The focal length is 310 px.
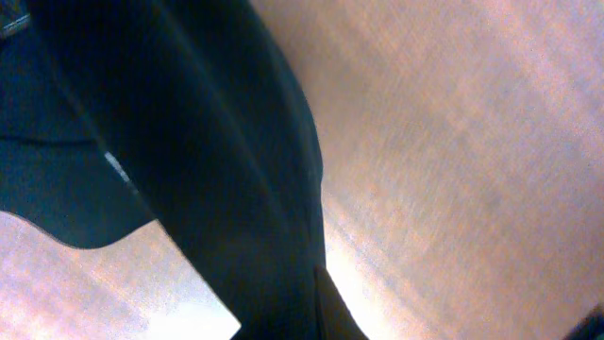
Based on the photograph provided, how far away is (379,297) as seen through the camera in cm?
32.3

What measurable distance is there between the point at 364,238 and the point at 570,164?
0.832 ft

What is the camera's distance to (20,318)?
271mm

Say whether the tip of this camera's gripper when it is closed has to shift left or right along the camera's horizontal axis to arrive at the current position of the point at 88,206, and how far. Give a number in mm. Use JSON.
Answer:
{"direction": "left", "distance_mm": 179}

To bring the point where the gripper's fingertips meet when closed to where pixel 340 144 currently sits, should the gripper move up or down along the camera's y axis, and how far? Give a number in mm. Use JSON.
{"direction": "up", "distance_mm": 59}

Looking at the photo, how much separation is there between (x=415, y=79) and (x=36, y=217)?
36.6 centimetres

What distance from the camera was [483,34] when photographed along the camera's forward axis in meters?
0.310

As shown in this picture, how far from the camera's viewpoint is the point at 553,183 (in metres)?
0.342

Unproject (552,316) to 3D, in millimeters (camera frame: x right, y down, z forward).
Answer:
(302, 176, 361)

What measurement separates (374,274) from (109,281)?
0.256 meters

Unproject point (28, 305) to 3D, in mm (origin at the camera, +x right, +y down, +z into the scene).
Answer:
(-241, 122, 271)

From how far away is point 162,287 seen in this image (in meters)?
0.288

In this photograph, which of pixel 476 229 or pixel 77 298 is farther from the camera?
pixel 476 229

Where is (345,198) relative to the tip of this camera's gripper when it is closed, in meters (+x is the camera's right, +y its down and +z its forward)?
(0.047, -0.005, 0.211)

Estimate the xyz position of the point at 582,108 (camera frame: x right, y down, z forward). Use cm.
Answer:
(31.6, -6.8, 33.8)

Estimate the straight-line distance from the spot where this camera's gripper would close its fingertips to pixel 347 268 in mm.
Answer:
235

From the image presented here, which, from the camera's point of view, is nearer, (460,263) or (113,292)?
(113,292)

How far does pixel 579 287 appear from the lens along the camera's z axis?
1.191ft

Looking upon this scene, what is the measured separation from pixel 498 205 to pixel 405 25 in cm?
21.8

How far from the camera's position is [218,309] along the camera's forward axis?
298 millimetres

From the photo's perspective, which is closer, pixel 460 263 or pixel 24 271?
pixel 24 271

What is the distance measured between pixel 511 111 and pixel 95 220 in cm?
42.1

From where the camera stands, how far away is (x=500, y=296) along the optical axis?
347 mm

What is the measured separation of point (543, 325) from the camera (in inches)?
14.18

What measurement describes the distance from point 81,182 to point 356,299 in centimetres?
27.9
